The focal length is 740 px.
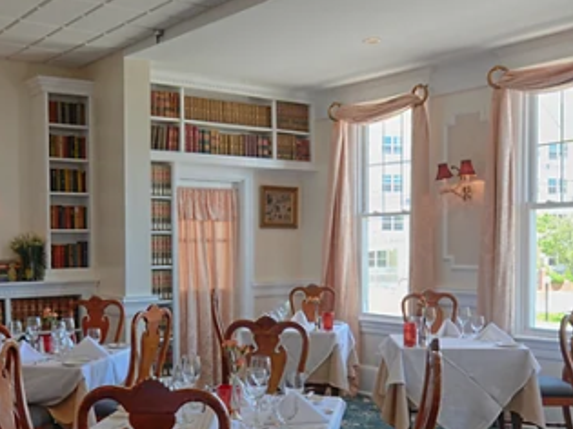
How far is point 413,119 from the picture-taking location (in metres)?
7.13

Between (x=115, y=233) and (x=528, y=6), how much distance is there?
383cm

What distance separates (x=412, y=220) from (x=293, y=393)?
13.9ft

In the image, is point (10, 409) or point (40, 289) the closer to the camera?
point (10, 409)

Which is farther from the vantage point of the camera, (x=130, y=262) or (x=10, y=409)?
(x=130, y=262)

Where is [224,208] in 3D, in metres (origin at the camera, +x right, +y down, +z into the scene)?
(-0.66, -0.06, 7.90)

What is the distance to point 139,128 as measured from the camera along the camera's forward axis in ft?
21.8

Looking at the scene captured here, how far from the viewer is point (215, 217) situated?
25.7ft

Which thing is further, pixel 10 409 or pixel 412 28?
pixel 412 28

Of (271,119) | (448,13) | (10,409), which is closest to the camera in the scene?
(10,409)

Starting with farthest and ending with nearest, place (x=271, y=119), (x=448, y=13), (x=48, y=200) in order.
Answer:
(x=271, y=119) → (x=48, y=200) → (x=448, y=13)

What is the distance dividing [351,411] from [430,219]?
1.90 m

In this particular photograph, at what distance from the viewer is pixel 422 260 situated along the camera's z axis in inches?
274

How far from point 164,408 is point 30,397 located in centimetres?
245

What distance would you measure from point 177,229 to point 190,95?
1.35 metres

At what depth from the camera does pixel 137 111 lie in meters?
6.62

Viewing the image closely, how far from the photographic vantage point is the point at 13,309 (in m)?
6.45

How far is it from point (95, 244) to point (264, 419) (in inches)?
175

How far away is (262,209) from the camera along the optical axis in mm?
8132

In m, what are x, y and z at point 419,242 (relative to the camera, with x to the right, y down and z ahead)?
(1.23, 0.27, 7.00)

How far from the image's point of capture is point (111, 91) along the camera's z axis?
6730mm

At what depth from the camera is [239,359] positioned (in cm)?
319

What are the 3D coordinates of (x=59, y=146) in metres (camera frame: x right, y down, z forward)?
(-2.11, -0.63, 6.84)
